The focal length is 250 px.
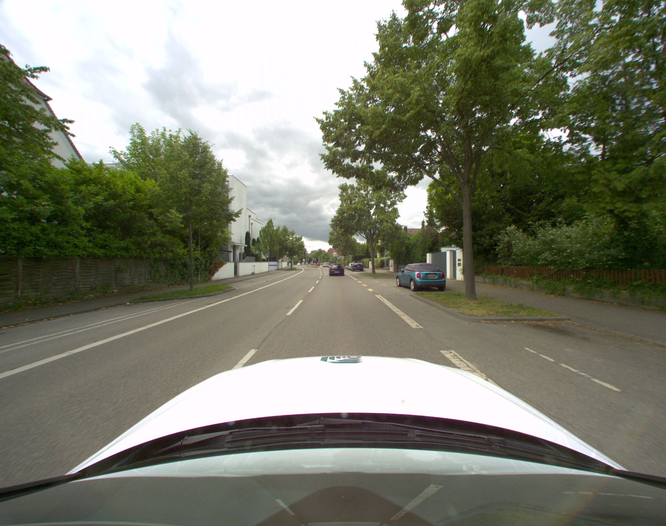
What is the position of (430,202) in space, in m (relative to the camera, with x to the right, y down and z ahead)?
(6.12, -3.82, 16.43)

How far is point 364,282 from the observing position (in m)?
18.6

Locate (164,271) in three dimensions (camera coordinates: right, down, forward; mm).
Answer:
(-10605, 593, 15273)

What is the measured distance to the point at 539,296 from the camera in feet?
30.9

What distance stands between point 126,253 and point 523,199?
21770 mm

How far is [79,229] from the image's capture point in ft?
31.4

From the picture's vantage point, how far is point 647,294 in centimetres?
689

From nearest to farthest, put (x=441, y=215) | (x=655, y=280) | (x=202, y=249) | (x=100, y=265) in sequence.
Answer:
(x=655, y=280) → (x=100, y=265) → (x=441, y=215) → (x=202, y=249)

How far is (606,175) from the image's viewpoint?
239 inches

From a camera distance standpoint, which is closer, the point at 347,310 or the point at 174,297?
the point at 347,310

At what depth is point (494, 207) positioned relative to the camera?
47.4 ft

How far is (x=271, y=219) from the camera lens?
52305mm

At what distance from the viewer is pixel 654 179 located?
19.7 ft

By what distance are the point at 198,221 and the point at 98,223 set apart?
412cm

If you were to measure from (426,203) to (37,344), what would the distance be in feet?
56.6

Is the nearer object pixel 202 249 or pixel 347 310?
pixel 347 310

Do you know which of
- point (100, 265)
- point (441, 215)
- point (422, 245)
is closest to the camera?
point (100, 265)

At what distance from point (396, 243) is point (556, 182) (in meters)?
18.8

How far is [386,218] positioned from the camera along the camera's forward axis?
2497 centimetres

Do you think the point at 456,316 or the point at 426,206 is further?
the point at 426,206

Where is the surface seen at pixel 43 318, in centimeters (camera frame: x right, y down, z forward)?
(-874, 168, 741)

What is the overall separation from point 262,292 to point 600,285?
13920 millimetres

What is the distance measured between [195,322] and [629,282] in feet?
40.9
